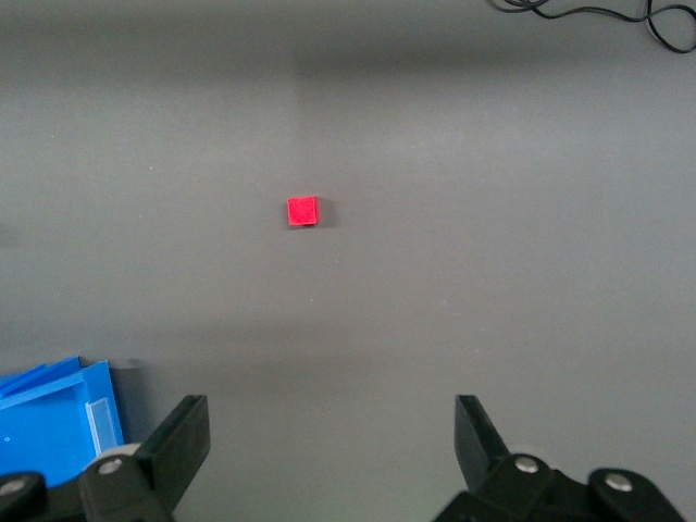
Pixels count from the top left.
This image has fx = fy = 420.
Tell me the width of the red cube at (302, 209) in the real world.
~4.2 centimetres
